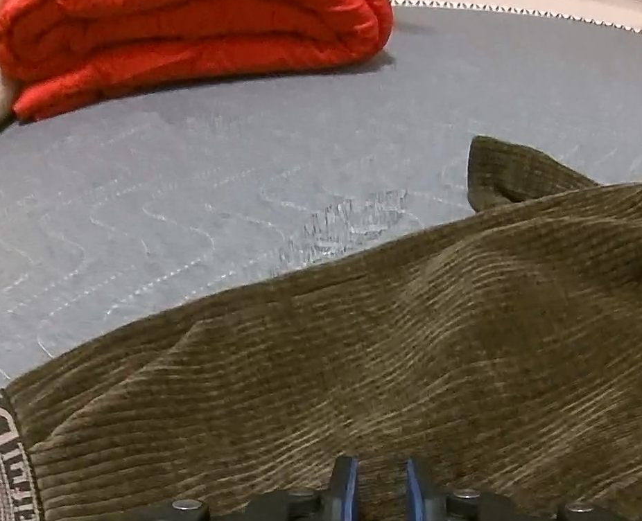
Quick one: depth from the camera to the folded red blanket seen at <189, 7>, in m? 0.637
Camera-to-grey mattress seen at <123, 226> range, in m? 0.428
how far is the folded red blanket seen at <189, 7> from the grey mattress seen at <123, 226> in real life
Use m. 0.381
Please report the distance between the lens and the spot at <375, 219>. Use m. 0.411
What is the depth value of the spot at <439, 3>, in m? 1.166
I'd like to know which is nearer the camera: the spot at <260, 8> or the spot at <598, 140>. spot at <598, 140>
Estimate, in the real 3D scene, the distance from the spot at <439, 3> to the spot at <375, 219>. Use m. 1.009
